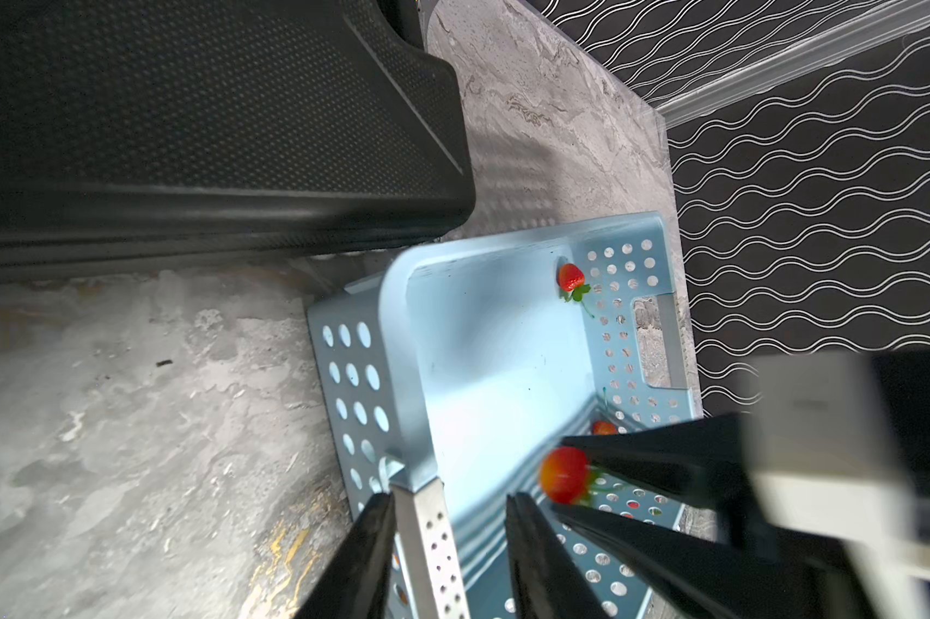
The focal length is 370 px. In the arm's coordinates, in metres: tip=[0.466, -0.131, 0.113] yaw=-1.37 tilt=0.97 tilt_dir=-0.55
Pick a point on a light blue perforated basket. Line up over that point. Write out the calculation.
Light blue perforated basket: pixel (467, 368)
Where the gripper would land: (302, 463)
Gap right in the image ≈ 0.103 m
Gap up in the image ≈ 0.042 m
Image right, in the arm's axes = (cos(yaw), sin(yaw)) = (cos(-1.37), sin(-1.37)) = (0.199, -0.980)
Image up, in the arm's axes = (-sin(yaw), cos(yaw)) = (0.980, 0.199)
Move = gap right × image right + gap up × image up = 0.103 × (0.199, -0.980) + 0.042 × (0.980, 0.199) = (0.062, -0.093) m
Goal = tip + move = (0.466, -0.131) + (0.062, -0.093) = (0.528, -0.224) m
Length of the move = √(0.062² + (-0.093)²) = 0.112 m
Lined up before the move (within 0.02 m)? 0.112 ≥ 0.02, so no
